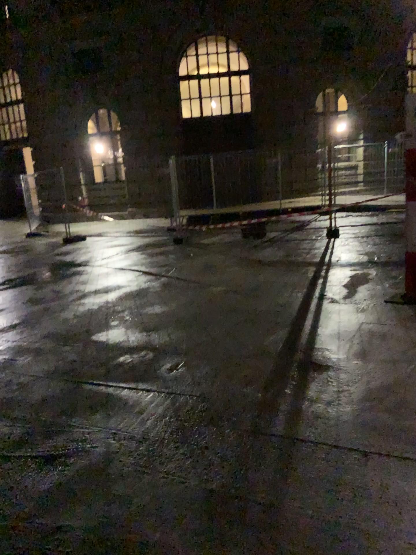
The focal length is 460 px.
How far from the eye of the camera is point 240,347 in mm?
3793

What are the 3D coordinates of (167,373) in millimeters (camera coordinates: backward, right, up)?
(-3340, -291, -734)

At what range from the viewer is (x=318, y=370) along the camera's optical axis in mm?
3256

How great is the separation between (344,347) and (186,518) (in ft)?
7.02

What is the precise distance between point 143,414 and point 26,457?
67 centimetres

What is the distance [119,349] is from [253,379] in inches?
49.6

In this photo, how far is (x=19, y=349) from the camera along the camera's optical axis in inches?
158

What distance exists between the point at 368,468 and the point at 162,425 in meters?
1.11

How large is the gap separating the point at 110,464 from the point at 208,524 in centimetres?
68

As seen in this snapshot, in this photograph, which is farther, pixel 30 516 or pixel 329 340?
pixel 329 340

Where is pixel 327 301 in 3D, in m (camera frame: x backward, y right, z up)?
(-4.73, 1.23, -0.31)

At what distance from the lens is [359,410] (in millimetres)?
2670

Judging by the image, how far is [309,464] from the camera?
2.20 metres

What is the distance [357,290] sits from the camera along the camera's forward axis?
16.2 ft

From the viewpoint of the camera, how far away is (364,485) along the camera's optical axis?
201cm

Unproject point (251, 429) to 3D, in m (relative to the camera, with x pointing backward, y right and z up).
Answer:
(-2.53, 0.24, -0.86)

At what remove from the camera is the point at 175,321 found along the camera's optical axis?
459 centimetres

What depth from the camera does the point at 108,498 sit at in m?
2.06

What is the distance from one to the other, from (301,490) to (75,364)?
2165 millimetres
